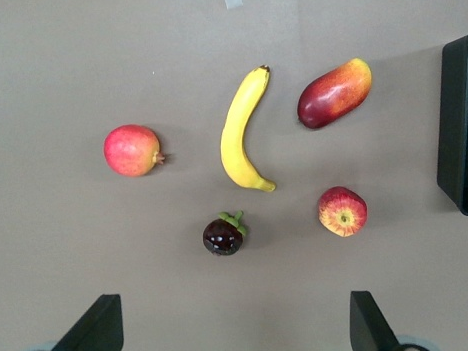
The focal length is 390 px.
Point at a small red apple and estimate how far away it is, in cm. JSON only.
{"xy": [342, 212], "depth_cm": 55.6}
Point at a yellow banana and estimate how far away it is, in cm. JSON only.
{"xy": [241, 125], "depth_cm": 57.1}
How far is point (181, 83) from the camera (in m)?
0.59
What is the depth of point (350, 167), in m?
0.61
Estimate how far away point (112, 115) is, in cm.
60.1
